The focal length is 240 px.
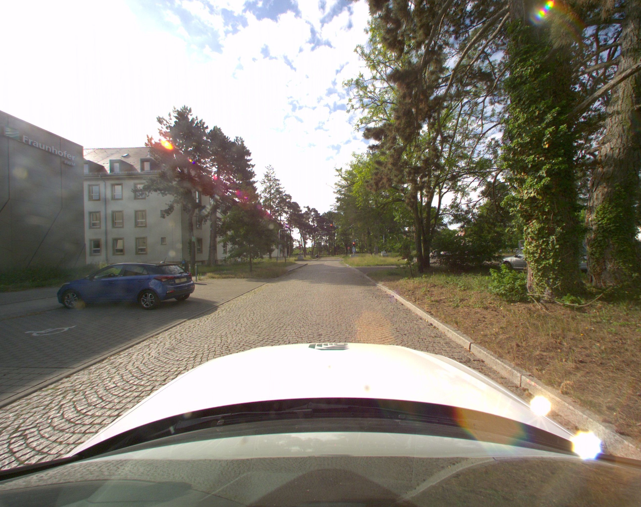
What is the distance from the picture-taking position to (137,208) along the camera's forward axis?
3047 centimetres

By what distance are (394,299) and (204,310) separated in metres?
5.98

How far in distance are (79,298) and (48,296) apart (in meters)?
3.95

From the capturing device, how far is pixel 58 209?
16.7m

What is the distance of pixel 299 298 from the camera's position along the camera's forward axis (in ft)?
27.2

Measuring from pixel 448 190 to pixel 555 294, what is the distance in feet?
18.0

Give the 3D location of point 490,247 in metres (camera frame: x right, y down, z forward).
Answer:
(9.34, -0.26, 13.50)

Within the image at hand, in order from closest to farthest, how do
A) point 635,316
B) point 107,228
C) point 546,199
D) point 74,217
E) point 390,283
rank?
point 635,316
point 546,199
point 390,283
point 74,217
point 107,228

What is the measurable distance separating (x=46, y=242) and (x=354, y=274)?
819 inches

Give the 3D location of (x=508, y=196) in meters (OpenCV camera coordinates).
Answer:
(3.84, -1.15, 5.01)

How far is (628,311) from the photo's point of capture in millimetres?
3782

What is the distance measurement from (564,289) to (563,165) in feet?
7.59

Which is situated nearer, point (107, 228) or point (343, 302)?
point (343, 302)

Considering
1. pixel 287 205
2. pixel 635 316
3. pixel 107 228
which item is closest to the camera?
pixel 635 316

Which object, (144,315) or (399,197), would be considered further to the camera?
(399,197)

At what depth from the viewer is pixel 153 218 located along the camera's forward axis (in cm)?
3035

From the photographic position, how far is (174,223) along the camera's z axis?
99.4 feet

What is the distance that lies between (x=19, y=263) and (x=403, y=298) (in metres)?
22.1

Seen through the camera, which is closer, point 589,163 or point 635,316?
point 635,316

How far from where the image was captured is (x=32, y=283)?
1234 cm

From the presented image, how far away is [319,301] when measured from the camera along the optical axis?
7526 millimetres

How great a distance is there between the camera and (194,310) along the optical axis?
24.4ft

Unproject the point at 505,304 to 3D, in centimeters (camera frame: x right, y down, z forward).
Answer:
(389, 111, 516)
